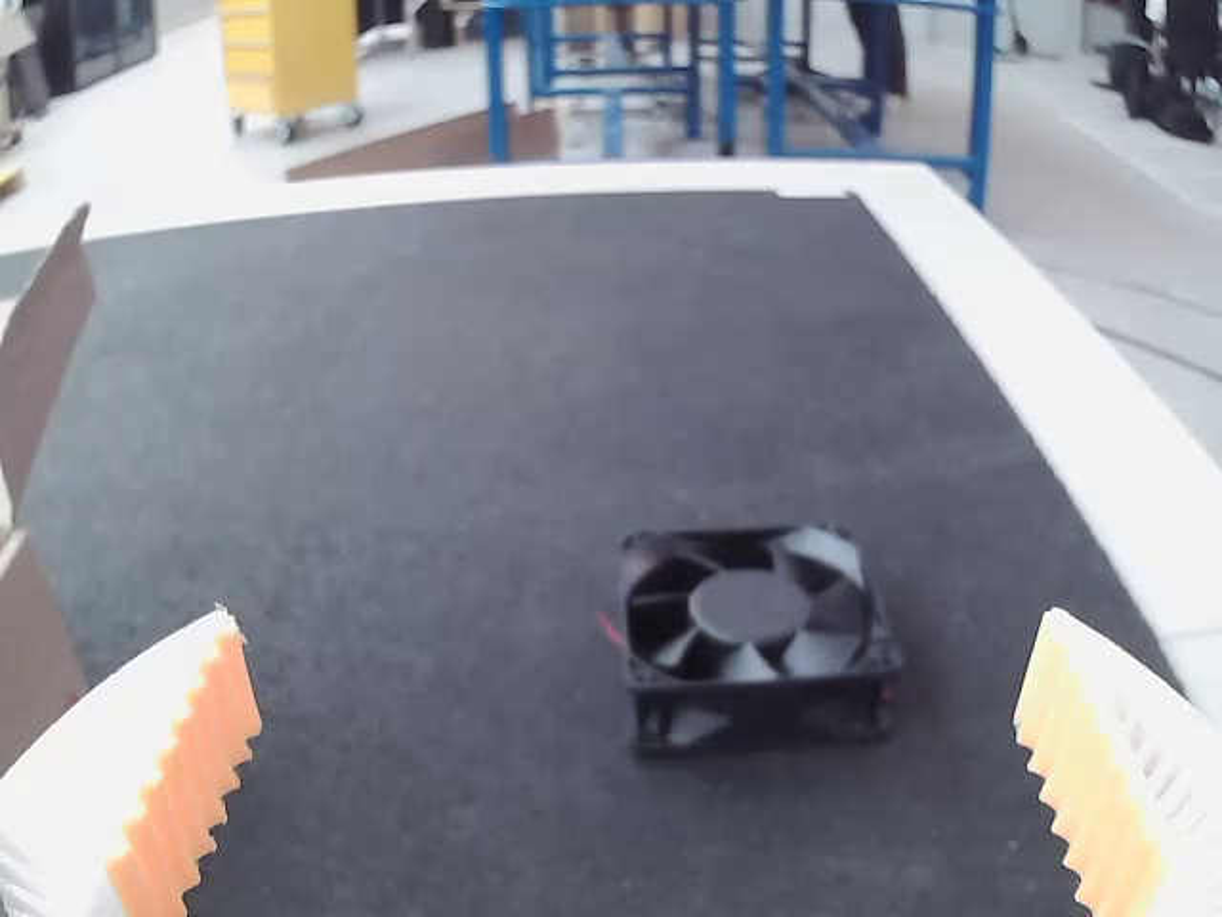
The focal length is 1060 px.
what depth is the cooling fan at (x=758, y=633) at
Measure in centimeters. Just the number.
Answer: 36.0
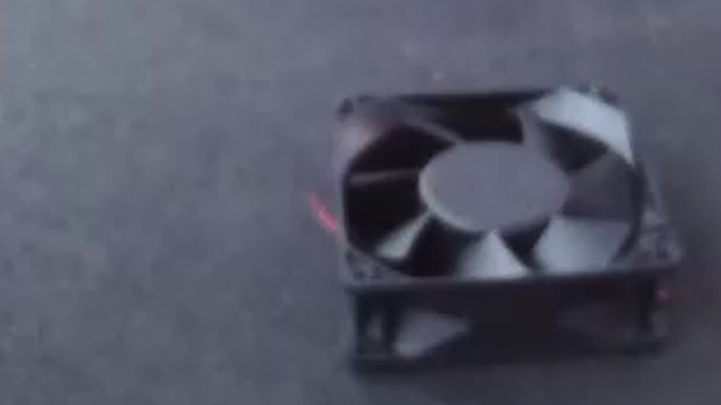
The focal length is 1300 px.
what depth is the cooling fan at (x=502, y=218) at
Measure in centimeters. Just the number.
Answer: 36.1
